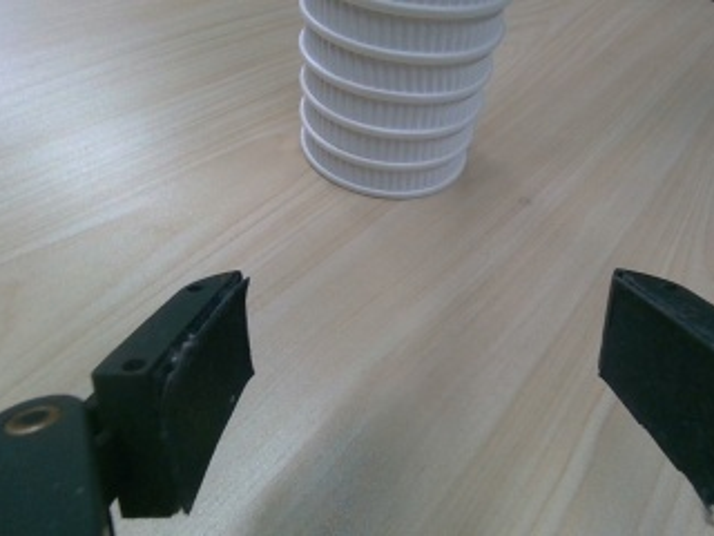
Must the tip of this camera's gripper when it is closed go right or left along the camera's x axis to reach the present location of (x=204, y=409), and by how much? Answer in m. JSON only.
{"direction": "left", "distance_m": 0.040}

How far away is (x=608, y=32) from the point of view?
356mm

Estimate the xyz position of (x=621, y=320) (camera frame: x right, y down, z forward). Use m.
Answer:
(0.048, 0.010, 0.086)

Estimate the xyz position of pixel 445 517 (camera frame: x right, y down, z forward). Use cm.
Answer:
(2.4, 6.7, 12.8)

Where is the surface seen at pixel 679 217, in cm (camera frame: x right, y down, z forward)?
(15.1, -2.3, 21.8)

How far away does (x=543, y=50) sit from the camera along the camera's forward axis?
12.72 inches

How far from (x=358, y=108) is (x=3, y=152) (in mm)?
151

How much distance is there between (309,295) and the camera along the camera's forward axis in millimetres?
172

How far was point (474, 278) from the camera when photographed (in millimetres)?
184

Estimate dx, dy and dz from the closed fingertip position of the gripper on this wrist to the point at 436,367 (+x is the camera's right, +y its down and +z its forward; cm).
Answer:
(1.1, 2.5, 4.4)

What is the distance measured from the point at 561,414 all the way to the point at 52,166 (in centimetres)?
21.7

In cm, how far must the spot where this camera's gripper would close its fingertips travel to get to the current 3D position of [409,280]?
6.8

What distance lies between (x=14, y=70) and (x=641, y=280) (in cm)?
29.4

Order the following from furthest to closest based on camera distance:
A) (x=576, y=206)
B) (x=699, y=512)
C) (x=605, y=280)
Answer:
(x=576, y=206) > (x=605, y=280) > (x=699, y=512)

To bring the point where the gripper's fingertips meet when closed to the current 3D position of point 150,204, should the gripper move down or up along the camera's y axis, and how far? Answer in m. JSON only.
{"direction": "up", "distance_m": 0.033}

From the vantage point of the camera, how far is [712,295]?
0.612 ft

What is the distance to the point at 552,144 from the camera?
0.248 m

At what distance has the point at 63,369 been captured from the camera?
14.8 cm

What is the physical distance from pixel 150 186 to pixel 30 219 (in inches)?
1.72

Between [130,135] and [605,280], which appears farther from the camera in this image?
[130,135]

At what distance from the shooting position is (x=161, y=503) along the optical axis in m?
0.070

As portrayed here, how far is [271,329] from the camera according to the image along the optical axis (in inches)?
6.40

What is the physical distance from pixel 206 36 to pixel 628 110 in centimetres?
25.5

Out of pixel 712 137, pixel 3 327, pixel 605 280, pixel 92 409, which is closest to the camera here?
pixel 92 409

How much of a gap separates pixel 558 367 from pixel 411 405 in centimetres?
5.4

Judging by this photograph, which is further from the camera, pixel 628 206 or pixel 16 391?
pixel 628 206

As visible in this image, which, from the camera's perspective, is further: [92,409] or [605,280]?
[605,280]
